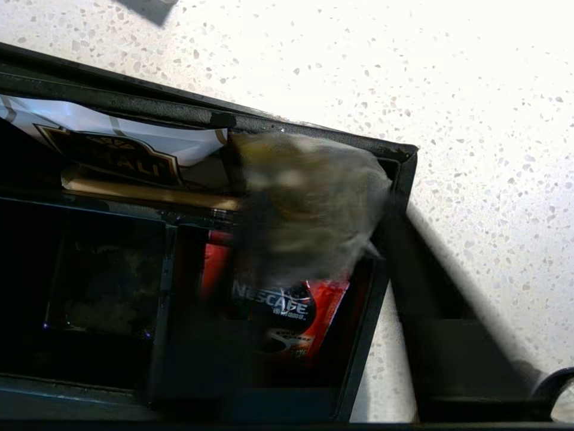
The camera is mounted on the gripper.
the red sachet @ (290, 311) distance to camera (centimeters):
17.7
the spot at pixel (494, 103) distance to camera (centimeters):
23.1
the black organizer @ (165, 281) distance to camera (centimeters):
14.5
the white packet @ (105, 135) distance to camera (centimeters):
13.7
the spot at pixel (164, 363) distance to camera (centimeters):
15.4
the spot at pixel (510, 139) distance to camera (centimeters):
23.2
